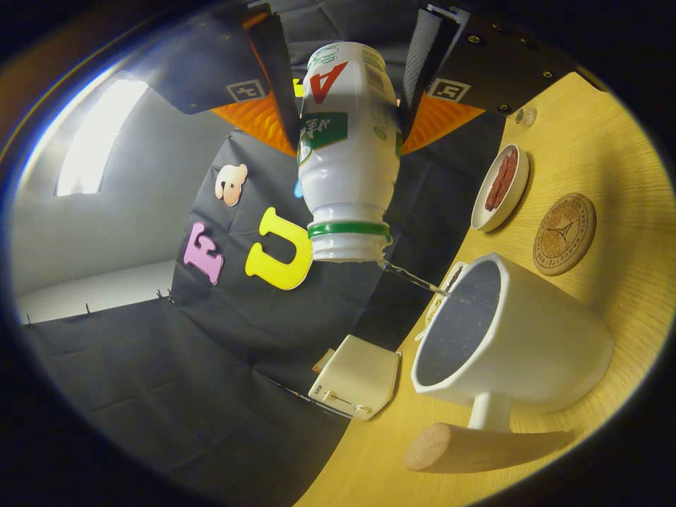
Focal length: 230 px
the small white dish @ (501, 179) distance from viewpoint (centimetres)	34.0
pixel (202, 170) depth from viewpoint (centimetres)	152.1
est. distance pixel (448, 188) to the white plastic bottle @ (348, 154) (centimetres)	75.7
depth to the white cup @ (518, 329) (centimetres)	6.0
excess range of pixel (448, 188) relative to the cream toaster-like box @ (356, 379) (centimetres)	19.2
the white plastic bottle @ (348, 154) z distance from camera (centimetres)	9.1
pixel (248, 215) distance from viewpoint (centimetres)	104.7
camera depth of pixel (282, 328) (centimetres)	106.0
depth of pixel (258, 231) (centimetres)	103.3
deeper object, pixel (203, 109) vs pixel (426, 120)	pixel (426, 120)
